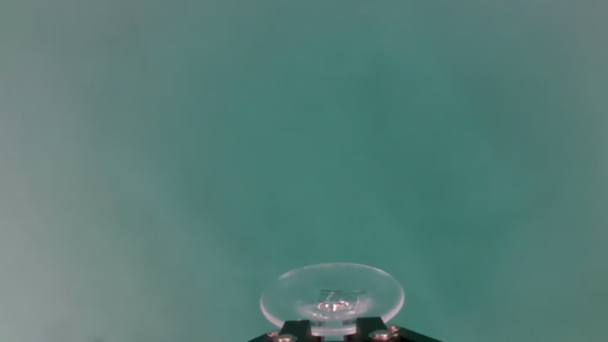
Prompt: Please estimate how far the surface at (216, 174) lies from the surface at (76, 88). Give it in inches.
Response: 4.5

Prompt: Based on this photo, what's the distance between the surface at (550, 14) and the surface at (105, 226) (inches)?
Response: 13.7

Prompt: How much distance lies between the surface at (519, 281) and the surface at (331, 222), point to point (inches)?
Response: 5.7

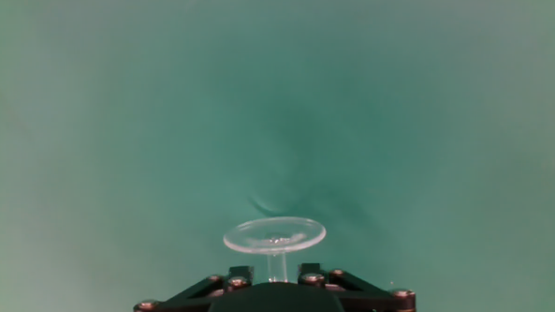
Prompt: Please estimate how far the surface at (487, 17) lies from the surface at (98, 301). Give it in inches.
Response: 14.0

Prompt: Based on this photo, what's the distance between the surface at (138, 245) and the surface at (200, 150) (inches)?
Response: 3.6

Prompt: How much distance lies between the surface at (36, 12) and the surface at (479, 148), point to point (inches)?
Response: 12.7

